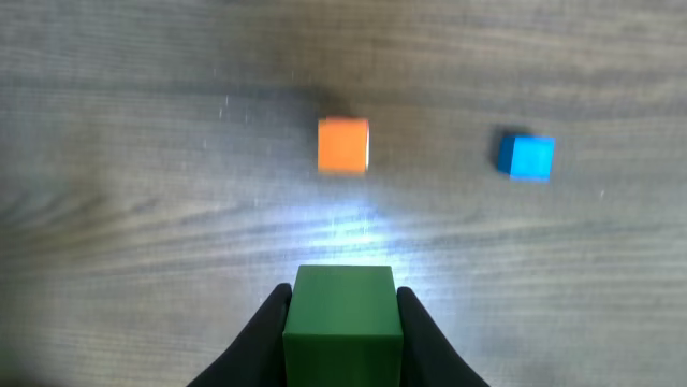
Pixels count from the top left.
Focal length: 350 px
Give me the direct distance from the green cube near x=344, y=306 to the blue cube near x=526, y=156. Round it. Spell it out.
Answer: Twenty centimetres.
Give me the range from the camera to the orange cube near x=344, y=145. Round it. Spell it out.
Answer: Twenty-one centimetres.
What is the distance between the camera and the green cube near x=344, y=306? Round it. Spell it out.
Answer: Eight centimetres.
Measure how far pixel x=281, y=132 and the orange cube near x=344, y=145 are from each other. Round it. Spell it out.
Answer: Eight centimetres.
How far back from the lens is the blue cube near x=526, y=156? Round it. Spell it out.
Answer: Twenty-three centimetres.
